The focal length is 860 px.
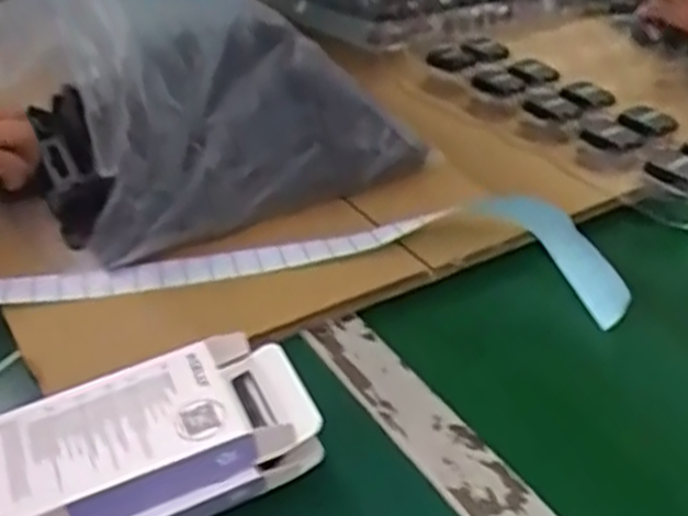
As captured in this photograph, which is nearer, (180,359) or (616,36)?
(180,359)

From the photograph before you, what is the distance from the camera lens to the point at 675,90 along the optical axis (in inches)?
31.35

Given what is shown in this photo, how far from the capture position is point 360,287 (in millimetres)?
579

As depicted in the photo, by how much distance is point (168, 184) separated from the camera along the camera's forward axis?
57.7cm

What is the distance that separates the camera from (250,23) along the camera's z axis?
2.192 feet

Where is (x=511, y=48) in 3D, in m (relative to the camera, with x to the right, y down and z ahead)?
(0.166, -0.207, 0.859)

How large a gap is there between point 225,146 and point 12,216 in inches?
7.37

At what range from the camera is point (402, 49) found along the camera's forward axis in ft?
2.776

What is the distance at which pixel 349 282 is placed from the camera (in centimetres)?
58.7

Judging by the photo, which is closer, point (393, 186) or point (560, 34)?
point (393, 186)

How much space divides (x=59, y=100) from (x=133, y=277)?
0.196m

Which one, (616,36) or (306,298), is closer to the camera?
(306,298)

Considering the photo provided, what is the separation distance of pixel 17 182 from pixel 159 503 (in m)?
0.329

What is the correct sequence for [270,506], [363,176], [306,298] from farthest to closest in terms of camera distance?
1. [363,176]
2. [306,298]
3. [270,506]

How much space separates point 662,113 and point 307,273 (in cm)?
35.1

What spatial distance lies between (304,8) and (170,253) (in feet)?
1.324

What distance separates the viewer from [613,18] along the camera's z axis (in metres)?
0.952

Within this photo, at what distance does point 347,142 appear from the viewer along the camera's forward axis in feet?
2.044

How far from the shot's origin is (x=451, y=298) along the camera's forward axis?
609 mm

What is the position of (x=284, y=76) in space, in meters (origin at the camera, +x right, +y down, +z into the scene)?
(-0.045, -0.138, 0.654)

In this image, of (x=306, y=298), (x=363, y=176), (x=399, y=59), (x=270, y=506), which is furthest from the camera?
(x=399, y=59)

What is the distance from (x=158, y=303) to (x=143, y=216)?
5.9 centimetres

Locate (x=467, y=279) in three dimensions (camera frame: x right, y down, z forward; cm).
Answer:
(8.7, 1.5, 61.0)
